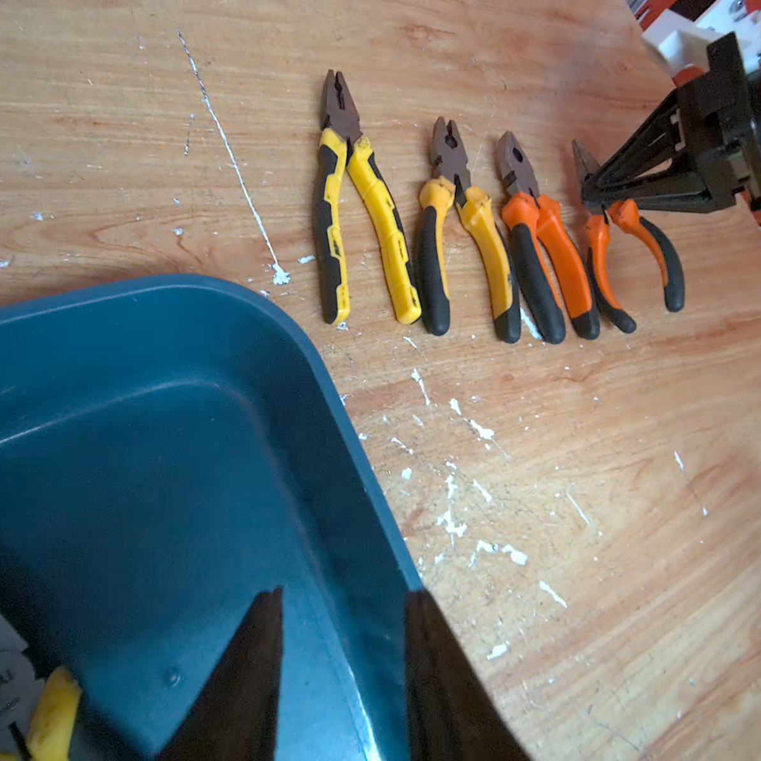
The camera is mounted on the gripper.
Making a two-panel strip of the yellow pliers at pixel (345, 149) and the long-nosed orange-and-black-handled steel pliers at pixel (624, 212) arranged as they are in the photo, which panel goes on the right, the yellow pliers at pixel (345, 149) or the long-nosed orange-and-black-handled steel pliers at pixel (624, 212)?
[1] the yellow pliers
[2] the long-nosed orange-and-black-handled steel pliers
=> [2]
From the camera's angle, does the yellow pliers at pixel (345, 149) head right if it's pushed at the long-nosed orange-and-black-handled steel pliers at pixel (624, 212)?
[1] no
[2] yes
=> [2]
